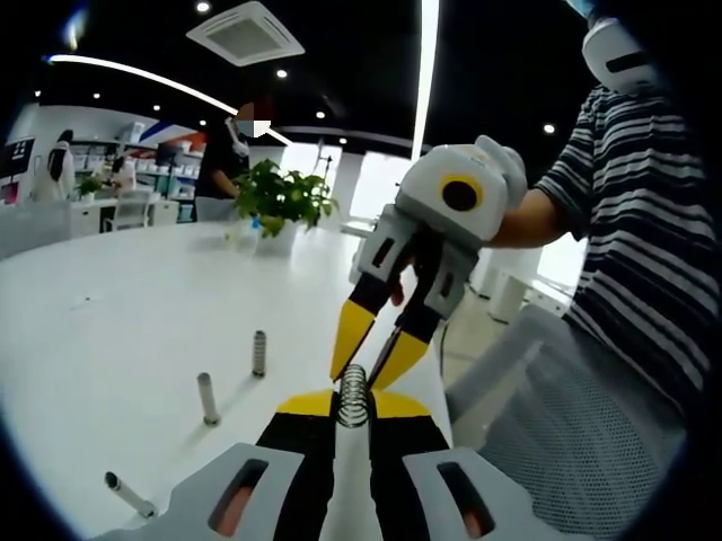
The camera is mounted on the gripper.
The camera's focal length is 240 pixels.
How far is the point at (431, 139) from where the picture was taken? about 3.721 m
How far is the point at (499, 348) from where the picture was taken? about 0.257 m
How far is the point at (446, 222) from where the picture was taken? about 0.157 m
